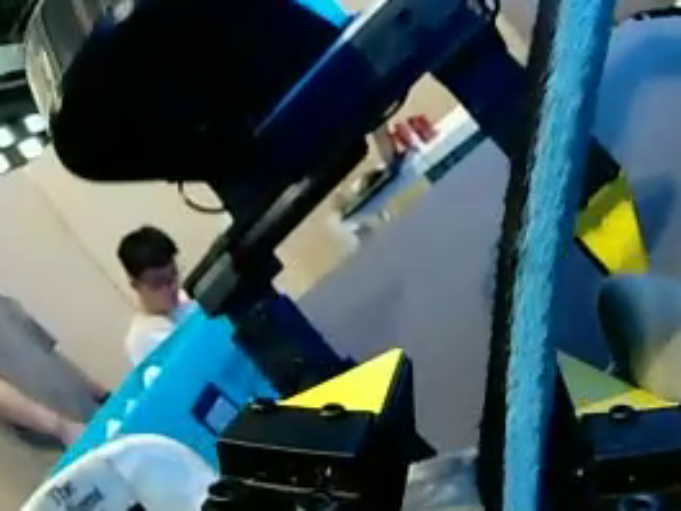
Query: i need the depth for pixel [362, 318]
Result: about 66.5 cm
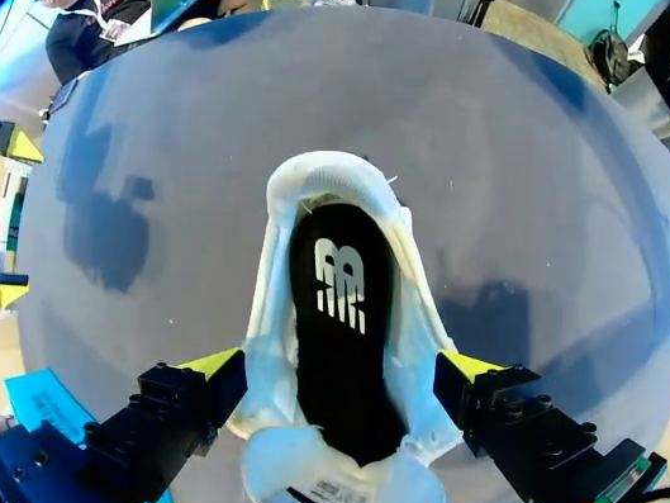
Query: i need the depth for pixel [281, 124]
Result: about 22.2 cm
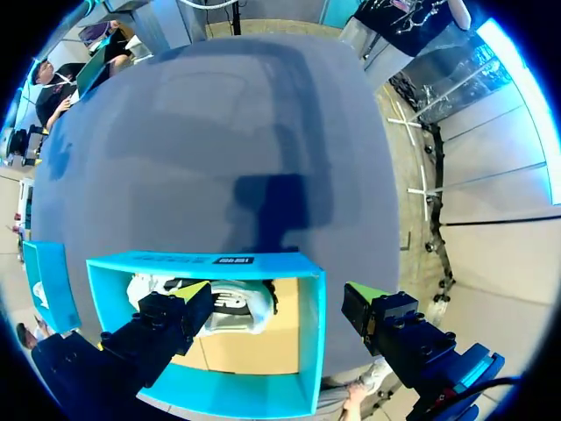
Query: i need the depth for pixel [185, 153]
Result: about 33.4 cm
